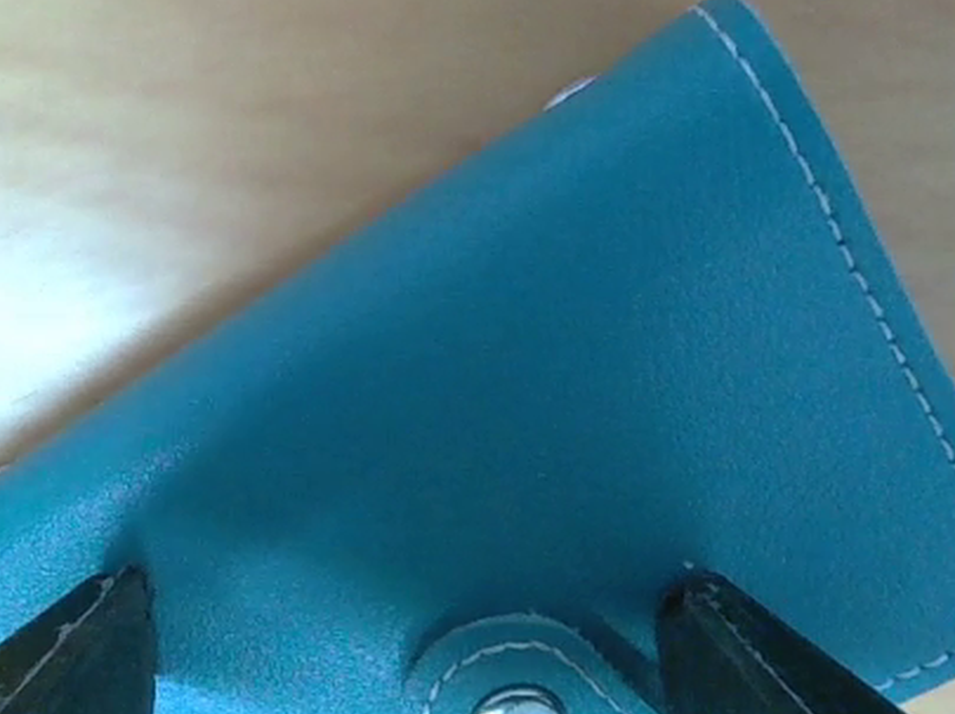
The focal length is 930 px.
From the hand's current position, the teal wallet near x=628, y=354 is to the right.
